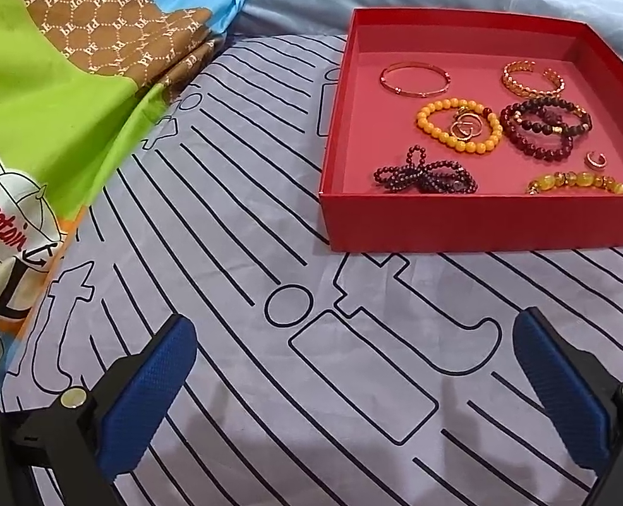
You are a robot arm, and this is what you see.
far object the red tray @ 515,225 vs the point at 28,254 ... the point at 28,254
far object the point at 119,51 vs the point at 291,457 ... the point at 119,51
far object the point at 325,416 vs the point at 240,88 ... the point at 240,88
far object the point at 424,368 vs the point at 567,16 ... the point at 567,16
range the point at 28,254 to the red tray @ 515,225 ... 36.6cm
